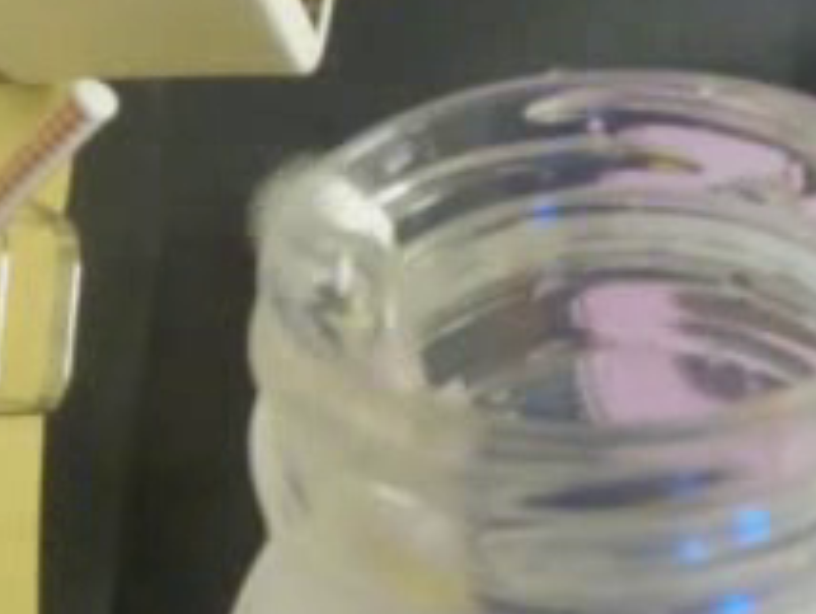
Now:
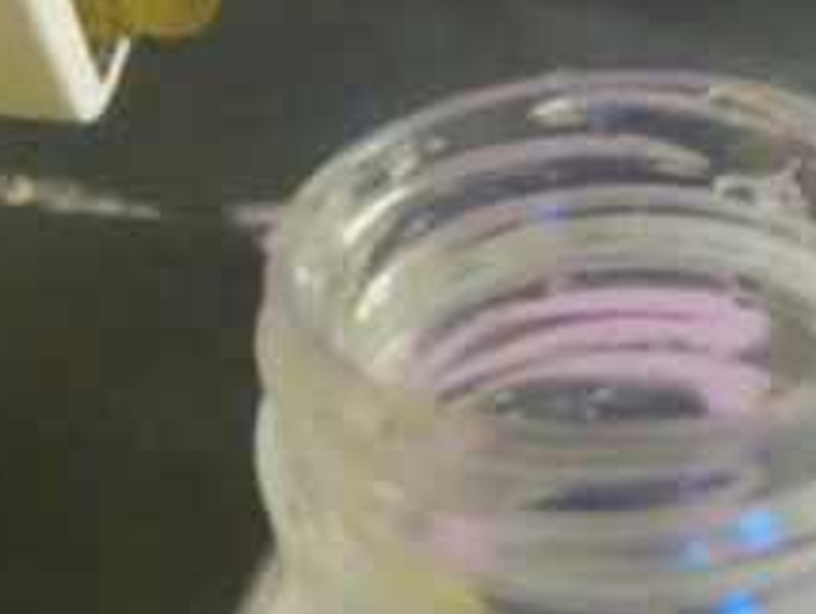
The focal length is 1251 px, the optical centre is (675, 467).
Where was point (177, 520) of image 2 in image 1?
hidden
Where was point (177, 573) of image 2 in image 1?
hidden
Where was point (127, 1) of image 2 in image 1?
out of view
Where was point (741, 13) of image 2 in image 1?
out of view
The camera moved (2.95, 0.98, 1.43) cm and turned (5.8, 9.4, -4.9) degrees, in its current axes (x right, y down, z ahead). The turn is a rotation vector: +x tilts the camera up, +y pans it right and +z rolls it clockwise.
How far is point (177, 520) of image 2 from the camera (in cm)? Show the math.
Same point in image 1: hidden, so can't triangulate
Estimated depth ~ 72.6 cm
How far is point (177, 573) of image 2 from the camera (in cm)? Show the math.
Same point in image 1: hidden, so can't triangulate
Estimated depth ~ 71.6 cm
